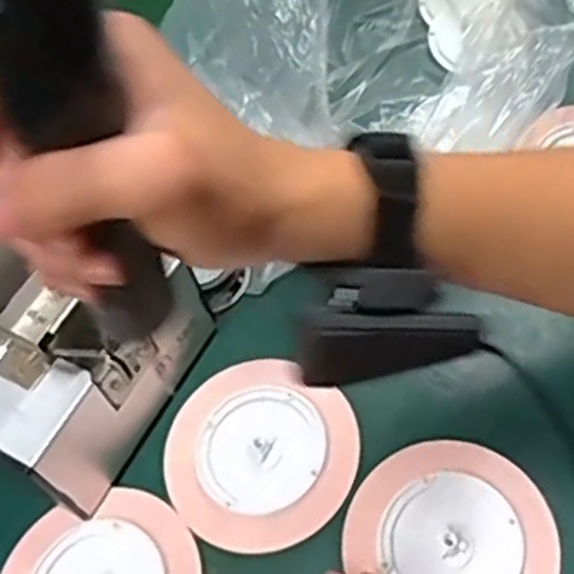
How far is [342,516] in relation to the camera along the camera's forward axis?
0.43m

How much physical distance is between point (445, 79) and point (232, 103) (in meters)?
0.19

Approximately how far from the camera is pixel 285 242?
0.30 m

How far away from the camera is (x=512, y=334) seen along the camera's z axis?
1.521ft

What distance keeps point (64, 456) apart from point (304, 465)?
126 millimetres

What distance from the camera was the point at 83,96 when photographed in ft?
0.79

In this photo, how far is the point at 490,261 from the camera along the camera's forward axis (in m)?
0.34

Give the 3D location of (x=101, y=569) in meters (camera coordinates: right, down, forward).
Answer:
(-0.091, 0.139, 0.432)

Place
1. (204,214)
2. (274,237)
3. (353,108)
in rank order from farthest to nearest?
(353,108)
(274,237)
(204,214)

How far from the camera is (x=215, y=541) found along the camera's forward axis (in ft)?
1.42

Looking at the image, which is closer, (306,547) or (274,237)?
(274,237)

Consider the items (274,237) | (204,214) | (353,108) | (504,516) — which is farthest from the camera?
(353,108)

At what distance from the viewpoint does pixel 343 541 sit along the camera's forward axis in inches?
16.44

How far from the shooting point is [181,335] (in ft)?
1.52

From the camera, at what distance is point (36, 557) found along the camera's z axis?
1.441 feet

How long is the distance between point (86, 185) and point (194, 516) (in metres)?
0.25

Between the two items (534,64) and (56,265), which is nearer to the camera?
(56,265)

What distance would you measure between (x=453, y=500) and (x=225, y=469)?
0.389 ft

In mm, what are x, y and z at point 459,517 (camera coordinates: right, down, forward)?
(85, 113, 413)

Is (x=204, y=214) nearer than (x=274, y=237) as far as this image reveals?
Yes

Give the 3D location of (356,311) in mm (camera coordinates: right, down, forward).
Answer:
(25, 9, 300)

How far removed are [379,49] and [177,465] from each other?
31.4 cm

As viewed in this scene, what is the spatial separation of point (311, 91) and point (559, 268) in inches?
5.89
